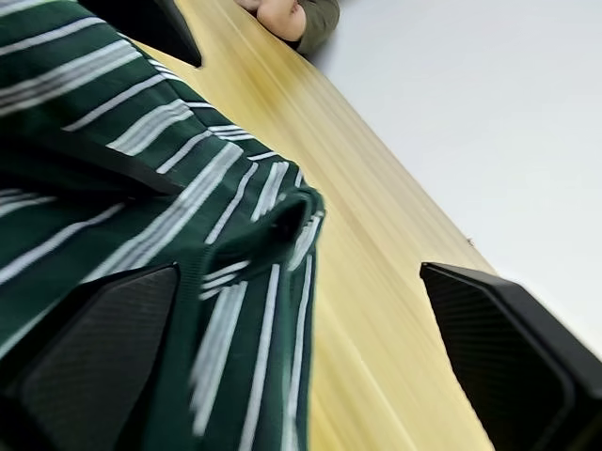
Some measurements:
Query: how much further back is the point at (x=206, y=181) compared to the shirt located at (x=142, y=187)
Result: Close to 41 mm.
Query: I need to know which of the point at (x=582, y=255) and the point at (x=445, y=211) is farther from the camera.
Result: It's the point at (x=445, y=211).
Query: I'm checking: the point at (x=283, y=427) further than 230 mm from the camera?
Result: nope
Query: Using depth, how far is the point at (x=206, y=181) from the shirt located at (x=142, y=187)?
Result: That's roughly 44 mm.
Query: What is the Euclidean distance between the point at (x=30, y=133) and the point at (x=283, y=427)?
Result: Around 132 mm.
Query: Need to know how much deeper the point at (x=155, y=22) is than the point at (x=30, y=133).
Result: I'd say 30 mm.
Query: How much distance separates the camera from the point at (x=456, y=349)?
Result: It's roughly 79 mm from the lens.
